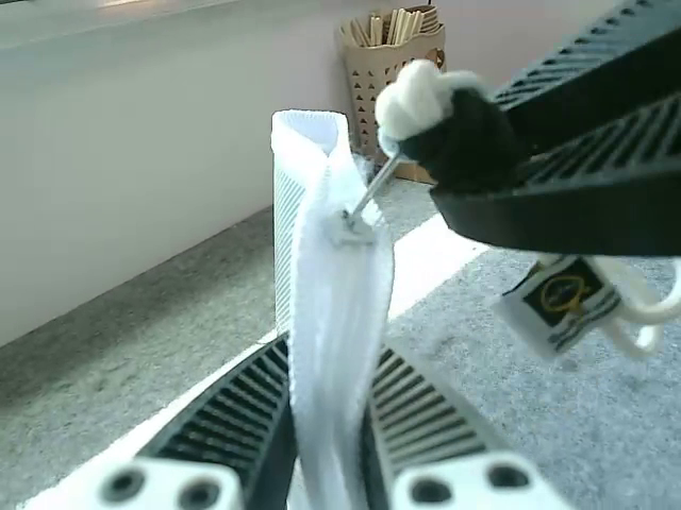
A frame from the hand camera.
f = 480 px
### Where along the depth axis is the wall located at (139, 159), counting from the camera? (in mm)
495

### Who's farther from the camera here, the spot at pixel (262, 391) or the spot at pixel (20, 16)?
spot at pixel (20, 16)

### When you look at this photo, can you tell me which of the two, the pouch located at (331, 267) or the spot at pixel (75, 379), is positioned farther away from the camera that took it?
spot at pixel (75, 379)

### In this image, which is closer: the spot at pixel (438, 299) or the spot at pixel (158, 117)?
spot at pixel (438, 299)

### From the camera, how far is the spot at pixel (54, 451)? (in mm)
334

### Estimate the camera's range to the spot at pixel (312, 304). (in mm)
100

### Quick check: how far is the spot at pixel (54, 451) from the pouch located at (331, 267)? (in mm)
333

